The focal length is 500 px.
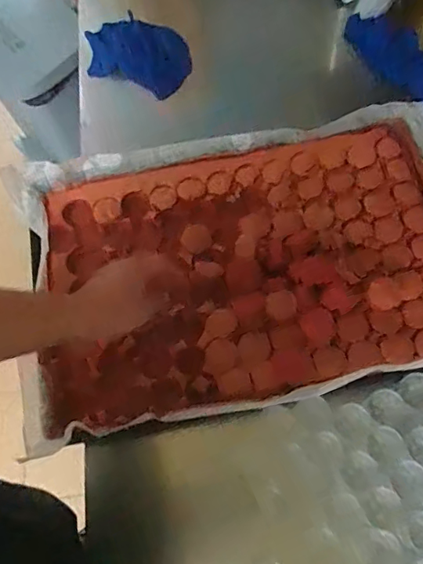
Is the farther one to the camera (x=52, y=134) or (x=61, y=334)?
(x=52, y=134)

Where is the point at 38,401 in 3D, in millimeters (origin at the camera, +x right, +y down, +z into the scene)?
(-211, 146, 620)

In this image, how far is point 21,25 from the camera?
4.392 feet

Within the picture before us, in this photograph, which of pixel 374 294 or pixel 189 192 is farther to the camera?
pixel 189 192

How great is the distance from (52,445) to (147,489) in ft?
0.426

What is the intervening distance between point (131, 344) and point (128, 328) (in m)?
0.113

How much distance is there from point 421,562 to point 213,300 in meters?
0.405

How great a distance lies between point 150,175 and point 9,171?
20.1 centimetres

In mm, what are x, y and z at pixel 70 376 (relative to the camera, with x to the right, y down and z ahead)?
(-184, 124, 664)

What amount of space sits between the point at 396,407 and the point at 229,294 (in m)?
0.262

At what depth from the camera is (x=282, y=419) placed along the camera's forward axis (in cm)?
61.8

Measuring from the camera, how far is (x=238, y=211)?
0.734 m

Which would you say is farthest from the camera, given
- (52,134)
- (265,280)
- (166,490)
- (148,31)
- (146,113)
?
(52,134)

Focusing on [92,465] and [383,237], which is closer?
[92,465]

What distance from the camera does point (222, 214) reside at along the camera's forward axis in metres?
0.735

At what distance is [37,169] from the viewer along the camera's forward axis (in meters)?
0.744

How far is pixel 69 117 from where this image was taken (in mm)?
1782

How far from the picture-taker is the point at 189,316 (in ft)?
2.250

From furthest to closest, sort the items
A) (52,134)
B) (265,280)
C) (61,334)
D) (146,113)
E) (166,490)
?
(52,134) → (146,113) → (265,280) → (166,490) → (61,334)

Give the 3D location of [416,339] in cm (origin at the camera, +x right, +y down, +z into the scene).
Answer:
(26.7, 7.5, 64.6)

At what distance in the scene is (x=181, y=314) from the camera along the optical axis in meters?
0.687

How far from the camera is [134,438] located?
25.64 inches

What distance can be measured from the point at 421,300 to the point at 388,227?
0.375ft
